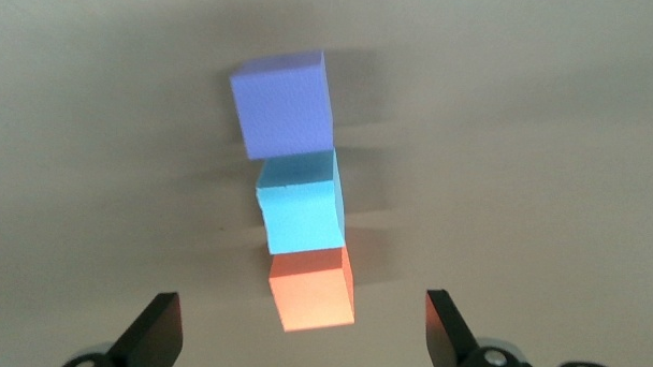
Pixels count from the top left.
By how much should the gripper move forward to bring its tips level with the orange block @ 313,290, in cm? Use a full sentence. Along the tool axis, the orange block @ 313,290 sits beyond the tool tip by 18.2 cm.
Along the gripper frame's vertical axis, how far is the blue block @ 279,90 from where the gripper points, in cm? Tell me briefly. Shift 8.3 cm up.
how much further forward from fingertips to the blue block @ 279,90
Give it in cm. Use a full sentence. Along the tool axis, the blue block @ 279,90 sits beyond the tool tip by 12.6 cm.
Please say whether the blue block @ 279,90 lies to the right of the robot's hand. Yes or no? No.
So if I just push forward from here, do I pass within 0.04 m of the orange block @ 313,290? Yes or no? No.
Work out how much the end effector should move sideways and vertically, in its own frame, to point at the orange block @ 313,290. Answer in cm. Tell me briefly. Shift 0.3 cm left and 8.5 cm down.
